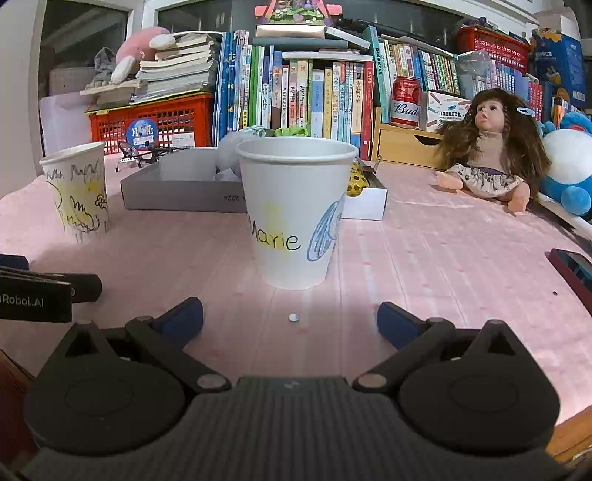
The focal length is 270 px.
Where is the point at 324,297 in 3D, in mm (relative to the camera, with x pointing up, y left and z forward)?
(-40, -21, 175)

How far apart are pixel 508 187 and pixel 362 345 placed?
40.1 centimetres

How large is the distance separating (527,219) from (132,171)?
71.6 centimetres

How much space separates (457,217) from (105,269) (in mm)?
389

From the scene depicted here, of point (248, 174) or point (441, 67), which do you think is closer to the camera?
point (248, 174)

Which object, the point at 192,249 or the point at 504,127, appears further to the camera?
the point at 504,127

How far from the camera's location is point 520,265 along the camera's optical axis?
212 millimetres

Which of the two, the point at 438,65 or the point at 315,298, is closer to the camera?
the point at 315,298

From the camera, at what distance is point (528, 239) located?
0.264m

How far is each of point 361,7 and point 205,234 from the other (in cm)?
84.1

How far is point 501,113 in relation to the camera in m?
0.362

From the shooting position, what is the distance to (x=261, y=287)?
0.181 metres

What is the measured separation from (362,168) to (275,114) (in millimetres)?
337

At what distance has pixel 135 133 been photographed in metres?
0.587

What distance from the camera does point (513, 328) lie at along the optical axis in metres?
0.139

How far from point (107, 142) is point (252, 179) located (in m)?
0.702

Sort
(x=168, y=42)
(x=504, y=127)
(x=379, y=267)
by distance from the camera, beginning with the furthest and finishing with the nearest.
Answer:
(x=168, y=42) > (x=504, y=127) > (x=379, y=267)

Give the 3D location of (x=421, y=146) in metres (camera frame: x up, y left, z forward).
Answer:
(0.200, -0.290, 0.551)

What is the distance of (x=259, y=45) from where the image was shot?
516 mm

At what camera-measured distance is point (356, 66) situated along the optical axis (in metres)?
0.526

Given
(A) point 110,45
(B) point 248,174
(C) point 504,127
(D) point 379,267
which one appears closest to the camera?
(B) point 248,174

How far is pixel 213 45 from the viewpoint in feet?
1.707

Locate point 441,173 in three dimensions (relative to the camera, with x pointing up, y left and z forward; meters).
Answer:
(0.101, -0.244, 0.398)
